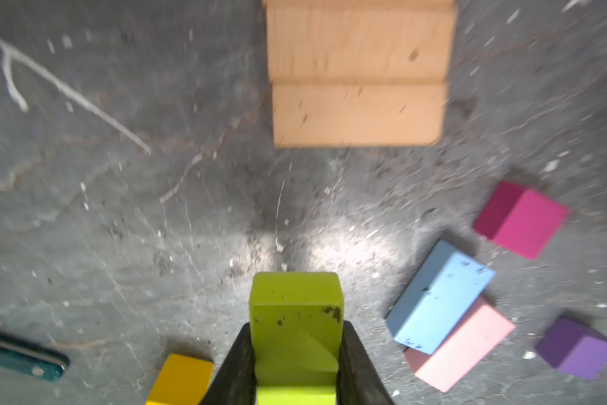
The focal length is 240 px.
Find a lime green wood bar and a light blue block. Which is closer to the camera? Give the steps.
Lime green wood bar: pixel (294, 301), depth ≈ 7.4 cm
Light blue block: pixel (451, 279), depth ≈ 13.0 cm
Depths: 7.4 < 13.0
Closer to the camera: lime green wood bar
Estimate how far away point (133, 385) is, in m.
0.159
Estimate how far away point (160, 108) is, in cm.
11.2
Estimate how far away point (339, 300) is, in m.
0.074
